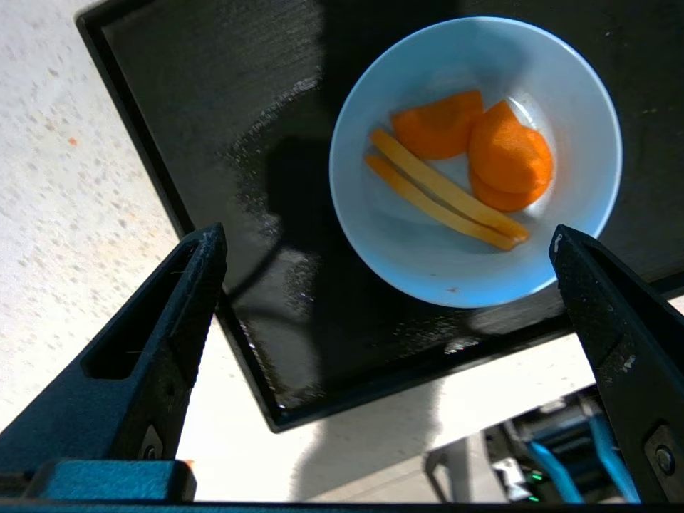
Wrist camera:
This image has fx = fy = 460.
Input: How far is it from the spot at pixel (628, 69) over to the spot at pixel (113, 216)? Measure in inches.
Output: 12.0
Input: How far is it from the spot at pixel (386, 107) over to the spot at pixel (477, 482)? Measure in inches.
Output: 36.0
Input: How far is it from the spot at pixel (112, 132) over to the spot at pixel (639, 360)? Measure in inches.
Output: 11.3
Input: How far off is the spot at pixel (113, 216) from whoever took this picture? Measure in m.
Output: 0.286
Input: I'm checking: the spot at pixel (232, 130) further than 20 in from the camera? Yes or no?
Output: no
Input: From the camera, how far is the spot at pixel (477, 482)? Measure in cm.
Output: 93.3
